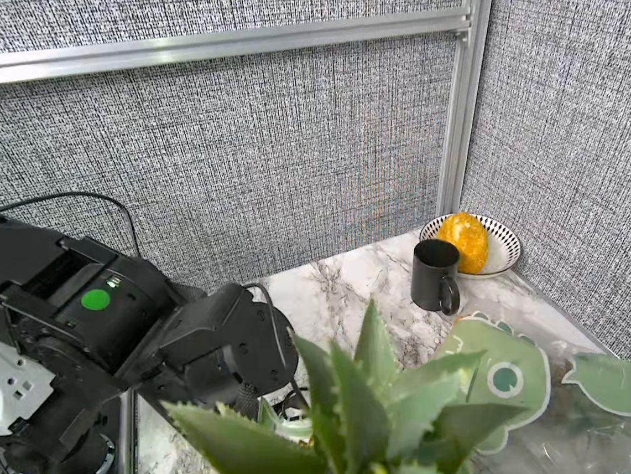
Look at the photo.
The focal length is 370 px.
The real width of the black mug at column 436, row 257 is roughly 0.078 meters.
